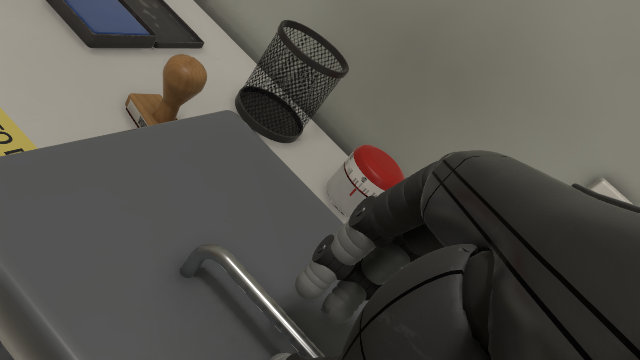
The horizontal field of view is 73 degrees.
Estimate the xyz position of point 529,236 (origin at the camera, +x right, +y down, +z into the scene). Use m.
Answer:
(0.033, 0.009, 0.068)

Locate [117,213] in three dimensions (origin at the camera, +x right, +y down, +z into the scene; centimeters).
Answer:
(-8.4, 1.4, 18.1)

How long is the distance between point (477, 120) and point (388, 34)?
137mm

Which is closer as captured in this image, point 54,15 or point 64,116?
point 64,116

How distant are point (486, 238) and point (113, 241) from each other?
0.478 feet

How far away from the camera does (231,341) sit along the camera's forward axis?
0.171 meters

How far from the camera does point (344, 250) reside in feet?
0.491

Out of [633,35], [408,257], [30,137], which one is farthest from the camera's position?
[633,35]

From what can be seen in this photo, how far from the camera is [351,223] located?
14.7 centimetres

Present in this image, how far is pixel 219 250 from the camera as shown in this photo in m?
0.167

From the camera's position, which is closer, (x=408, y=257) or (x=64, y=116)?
(x=408, y=257)

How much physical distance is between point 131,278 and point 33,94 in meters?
0.223

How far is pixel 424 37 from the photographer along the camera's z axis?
1.546 ft

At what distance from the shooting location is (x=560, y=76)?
42.1 cm

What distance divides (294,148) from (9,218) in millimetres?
333

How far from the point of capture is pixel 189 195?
0.212m

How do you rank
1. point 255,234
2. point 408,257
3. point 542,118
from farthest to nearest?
point 542,118
point 255,234
point 408,257

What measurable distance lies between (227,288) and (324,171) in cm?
29.8

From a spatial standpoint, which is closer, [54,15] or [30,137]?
[30,137]

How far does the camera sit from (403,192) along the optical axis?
12.9 cm

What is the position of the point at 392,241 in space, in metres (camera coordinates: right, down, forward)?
(0.026, 0.022, 0.156)

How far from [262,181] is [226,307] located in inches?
3.54

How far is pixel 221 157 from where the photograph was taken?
247 mm
